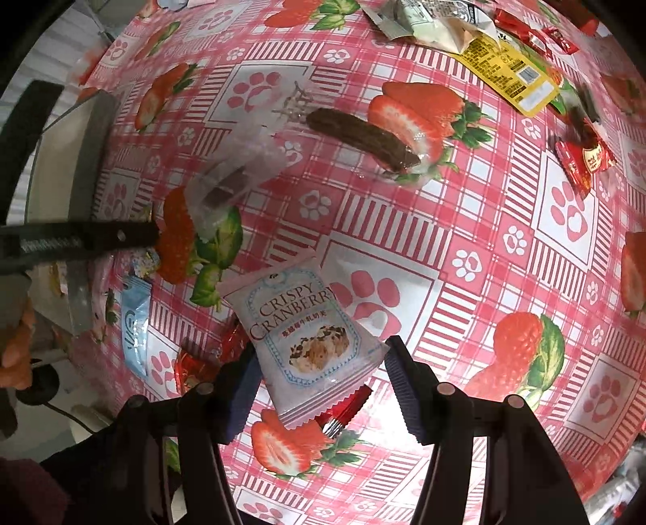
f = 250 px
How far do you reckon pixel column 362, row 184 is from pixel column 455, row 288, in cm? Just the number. 11.3
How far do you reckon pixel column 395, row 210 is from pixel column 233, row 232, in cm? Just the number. 14.1
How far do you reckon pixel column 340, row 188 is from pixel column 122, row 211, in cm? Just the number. 28.5
